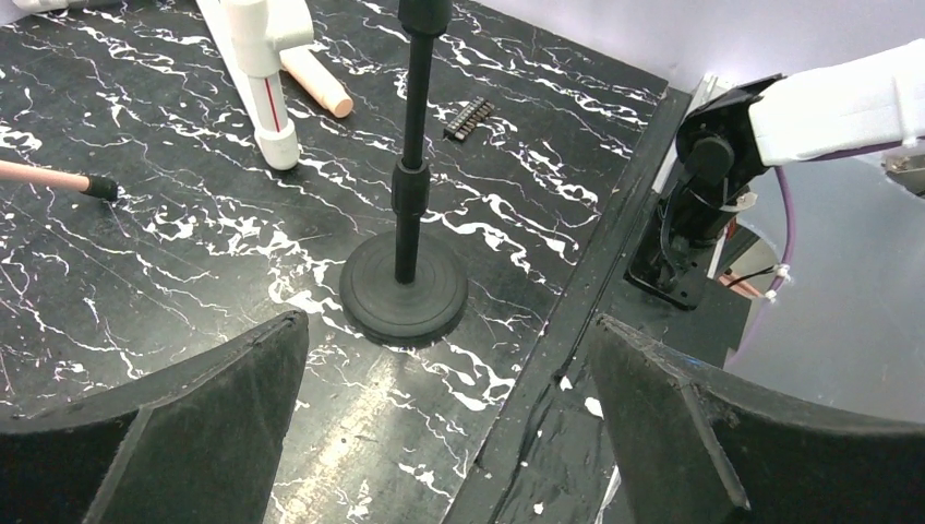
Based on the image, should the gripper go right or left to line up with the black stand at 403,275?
left

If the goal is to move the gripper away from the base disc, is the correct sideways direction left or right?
right

